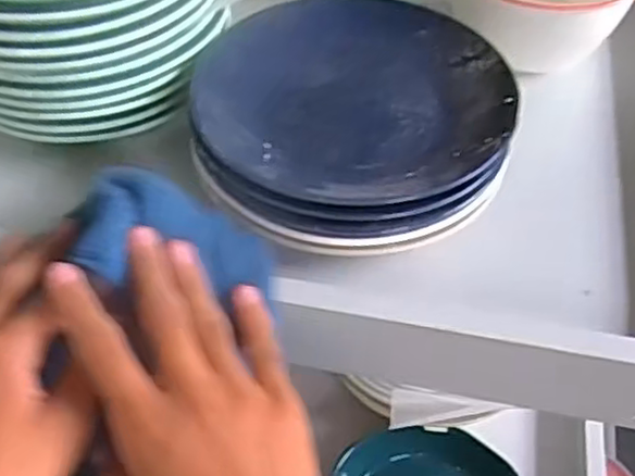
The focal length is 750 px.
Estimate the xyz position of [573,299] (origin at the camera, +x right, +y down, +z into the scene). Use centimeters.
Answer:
(14.2, 3.4, 42.1)

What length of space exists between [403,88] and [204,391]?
9.14 inches

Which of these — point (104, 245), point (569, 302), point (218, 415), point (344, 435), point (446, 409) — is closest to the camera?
point (218, 415)

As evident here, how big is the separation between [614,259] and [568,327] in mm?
66

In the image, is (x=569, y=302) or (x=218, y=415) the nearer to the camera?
(x=218, y=415)

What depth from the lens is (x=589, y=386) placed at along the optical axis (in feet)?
1.50

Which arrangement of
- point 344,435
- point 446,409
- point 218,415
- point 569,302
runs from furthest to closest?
point 344,435 > point 446,409 > point 569,302 > point 218,415

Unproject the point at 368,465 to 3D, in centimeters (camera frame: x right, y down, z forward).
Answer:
(4.4, 19.7, 64.6)

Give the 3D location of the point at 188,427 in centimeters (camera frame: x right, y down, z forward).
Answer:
(-5.5, 8.1, 31.9)

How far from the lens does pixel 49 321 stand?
35.4 centimetres

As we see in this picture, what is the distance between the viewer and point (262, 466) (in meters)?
0.32

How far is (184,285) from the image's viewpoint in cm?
36.3

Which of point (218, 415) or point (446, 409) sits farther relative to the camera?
point (446, 409)

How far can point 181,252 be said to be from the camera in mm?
376

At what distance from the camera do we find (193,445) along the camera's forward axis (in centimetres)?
31.5

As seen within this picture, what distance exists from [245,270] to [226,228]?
2.5cm

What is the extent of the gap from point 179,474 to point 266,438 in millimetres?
40

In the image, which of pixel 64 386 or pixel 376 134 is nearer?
pixel 64 386

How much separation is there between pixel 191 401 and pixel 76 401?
6.1 centimetres

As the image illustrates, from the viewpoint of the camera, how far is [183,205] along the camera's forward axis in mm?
390

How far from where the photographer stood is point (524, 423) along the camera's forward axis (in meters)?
0.71

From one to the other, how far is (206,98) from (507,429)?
17.73 inches

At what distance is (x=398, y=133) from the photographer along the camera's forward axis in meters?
0.45
